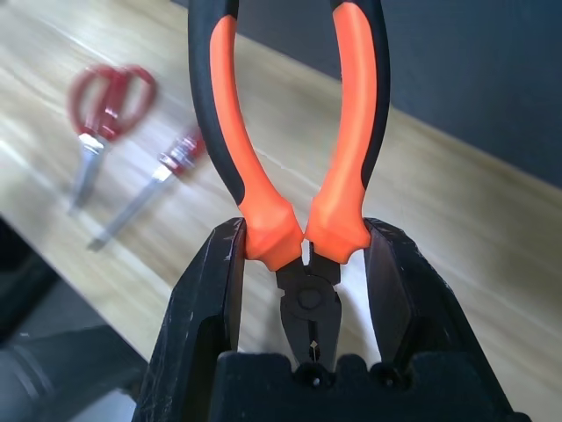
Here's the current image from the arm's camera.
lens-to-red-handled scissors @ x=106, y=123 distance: 371 millimeters
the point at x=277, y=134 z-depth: 329 millimeters
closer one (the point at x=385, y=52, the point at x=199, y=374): The point at x=199, y=374
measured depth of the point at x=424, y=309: 81 millimeters
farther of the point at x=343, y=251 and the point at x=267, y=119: The point at x=267, y=119
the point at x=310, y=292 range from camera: 126 millimeters
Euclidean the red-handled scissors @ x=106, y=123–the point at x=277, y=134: 189 millimeters
